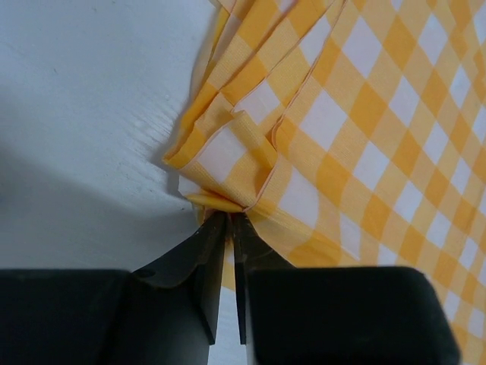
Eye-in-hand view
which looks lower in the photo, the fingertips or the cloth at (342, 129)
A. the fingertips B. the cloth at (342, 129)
A
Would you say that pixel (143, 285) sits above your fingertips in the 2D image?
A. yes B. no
B
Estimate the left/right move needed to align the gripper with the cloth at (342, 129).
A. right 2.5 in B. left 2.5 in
A
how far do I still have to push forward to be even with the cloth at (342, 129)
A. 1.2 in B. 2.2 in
B
